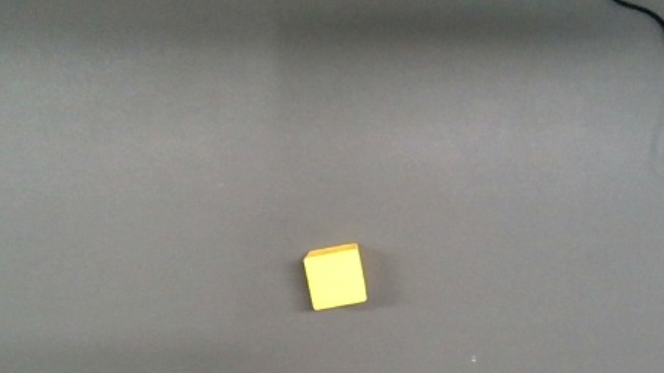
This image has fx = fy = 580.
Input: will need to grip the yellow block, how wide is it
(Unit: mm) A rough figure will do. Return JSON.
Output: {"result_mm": 50}
